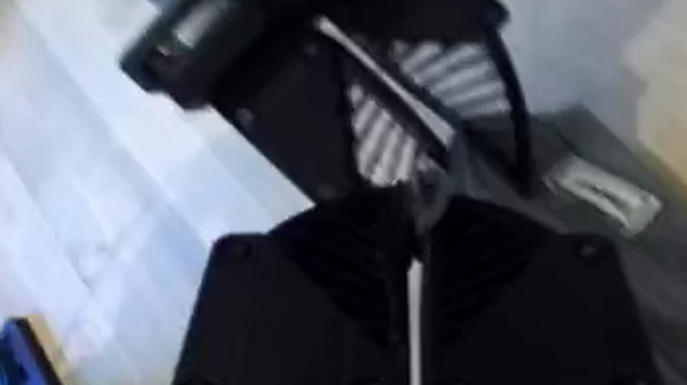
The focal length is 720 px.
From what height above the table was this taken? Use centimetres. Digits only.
31.1
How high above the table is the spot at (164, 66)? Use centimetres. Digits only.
17.6
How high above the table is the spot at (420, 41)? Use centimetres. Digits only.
12.7
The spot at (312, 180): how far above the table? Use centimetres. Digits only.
13.4
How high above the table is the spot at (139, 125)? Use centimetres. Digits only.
0.0
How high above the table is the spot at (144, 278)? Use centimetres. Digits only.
0.0
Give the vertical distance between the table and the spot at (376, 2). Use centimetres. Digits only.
13.8
